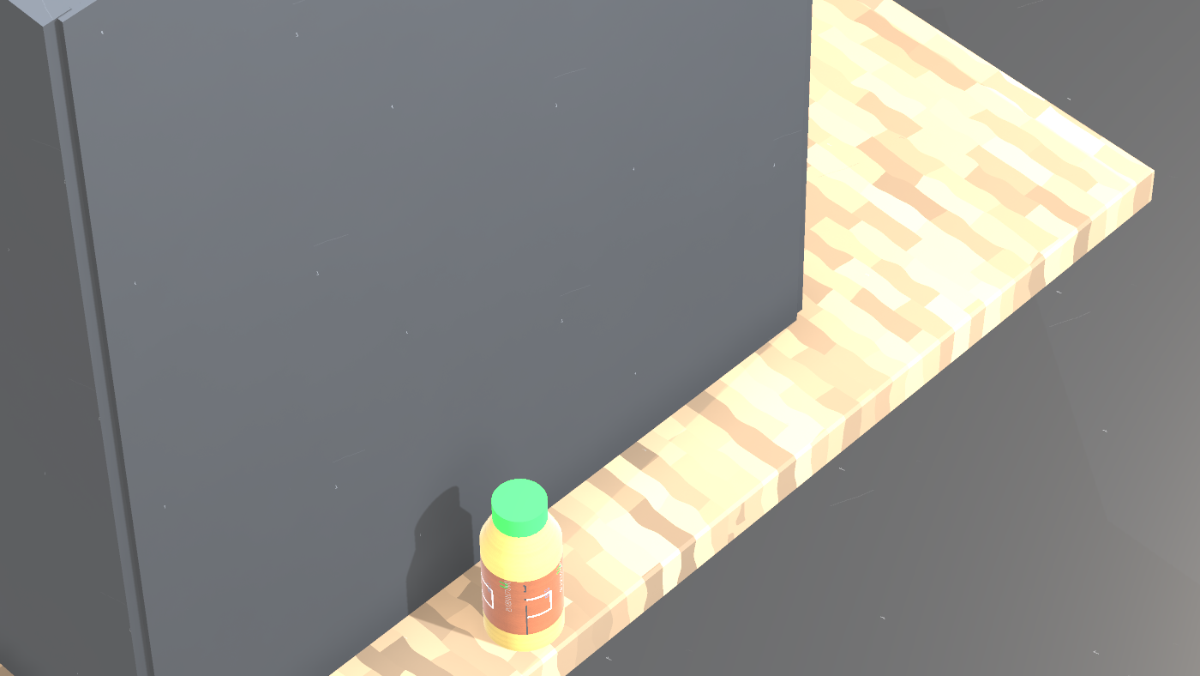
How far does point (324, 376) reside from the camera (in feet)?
7.414

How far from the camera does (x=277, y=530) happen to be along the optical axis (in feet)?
7.572

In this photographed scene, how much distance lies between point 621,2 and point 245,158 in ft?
0.845

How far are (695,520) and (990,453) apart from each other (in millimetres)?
1051

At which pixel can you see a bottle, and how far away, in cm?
[522, 569], 238.5 cm

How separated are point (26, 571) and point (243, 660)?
0.124m

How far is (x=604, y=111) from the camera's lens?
2317 mm

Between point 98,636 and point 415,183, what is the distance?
296mm

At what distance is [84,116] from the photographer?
1.997 m

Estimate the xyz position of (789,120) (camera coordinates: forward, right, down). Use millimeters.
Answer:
(2464, 105, -120)

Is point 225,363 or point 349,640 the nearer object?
point 225,363

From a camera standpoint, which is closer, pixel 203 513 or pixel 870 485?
pixel 203 513

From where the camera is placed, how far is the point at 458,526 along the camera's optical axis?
96.14 inches

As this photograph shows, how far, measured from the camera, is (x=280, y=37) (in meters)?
2.073

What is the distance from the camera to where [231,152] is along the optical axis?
209.5cm

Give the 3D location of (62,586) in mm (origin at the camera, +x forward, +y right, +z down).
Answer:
(2302, -278, 128)

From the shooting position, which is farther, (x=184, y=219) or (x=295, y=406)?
(x=295, y=406)

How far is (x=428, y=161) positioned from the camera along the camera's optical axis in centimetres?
222.1
